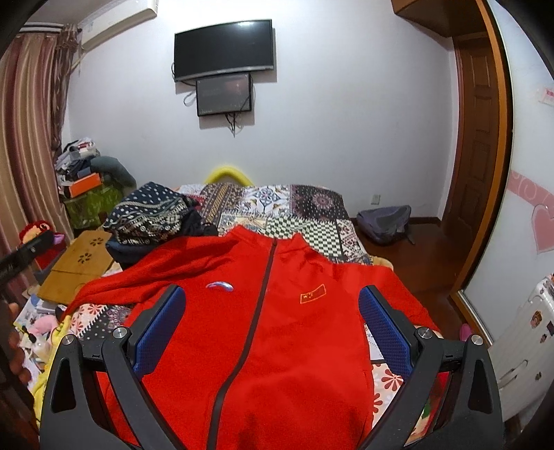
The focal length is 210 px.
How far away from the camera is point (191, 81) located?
1166mm

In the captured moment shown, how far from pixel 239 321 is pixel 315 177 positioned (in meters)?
1.385

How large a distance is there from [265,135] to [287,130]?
16.0 cm

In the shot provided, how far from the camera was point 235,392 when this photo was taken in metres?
0.184

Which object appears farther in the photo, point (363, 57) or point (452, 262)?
point (452, 262)

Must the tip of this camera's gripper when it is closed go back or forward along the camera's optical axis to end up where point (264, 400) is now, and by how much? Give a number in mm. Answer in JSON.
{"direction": "forward", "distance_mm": 46}

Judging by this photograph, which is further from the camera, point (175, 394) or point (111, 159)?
point (111, 159)

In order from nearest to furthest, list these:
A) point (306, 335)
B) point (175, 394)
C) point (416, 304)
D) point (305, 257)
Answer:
point (175, 394) → point (306, 335) → point (416, 304) → point (305, 257)

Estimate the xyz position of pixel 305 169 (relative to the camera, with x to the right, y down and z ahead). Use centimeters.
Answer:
(26.9, -45.2, 152.4)

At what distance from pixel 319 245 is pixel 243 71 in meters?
1.224

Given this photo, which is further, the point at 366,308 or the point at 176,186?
the point at 176,186

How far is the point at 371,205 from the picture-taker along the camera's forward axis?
1.678 metres

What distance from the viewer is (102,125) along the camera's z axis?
1233mm

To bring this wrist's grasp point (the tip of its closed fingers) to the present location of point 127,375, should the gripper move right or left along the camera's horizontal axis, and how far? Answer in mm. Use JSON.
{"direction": "left", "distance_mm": 46}

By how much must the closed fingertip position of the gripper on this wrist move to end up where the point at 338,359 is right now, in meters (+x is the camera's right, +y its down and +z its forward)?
(0.086, 0.127, 0.094)

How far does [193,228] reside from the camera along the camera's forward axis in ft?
1.822

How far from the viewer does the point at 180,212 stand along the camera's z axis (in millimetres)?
456

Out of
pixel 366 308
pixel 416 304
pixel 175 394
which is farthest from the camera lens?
pixel 416 304

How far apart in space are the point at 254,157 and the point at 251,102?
40.5 cm

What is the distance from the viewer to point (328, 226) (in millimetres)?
748

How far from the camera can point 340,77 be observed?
3.810ft

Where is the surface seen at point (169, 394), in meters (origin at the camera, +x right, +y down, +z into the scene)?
(-0.128, 0.210, 0.189)

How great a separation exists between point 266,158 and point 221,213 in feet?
2.829

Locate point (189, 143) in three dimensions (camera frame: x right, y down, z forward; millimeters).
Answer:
(-588, -638, 1399)

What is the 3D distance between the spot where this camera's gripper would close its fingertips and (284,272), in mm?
374

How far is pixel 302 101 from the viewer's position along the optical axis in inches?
49.92

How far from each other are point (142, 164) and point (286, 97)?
3.987 feet
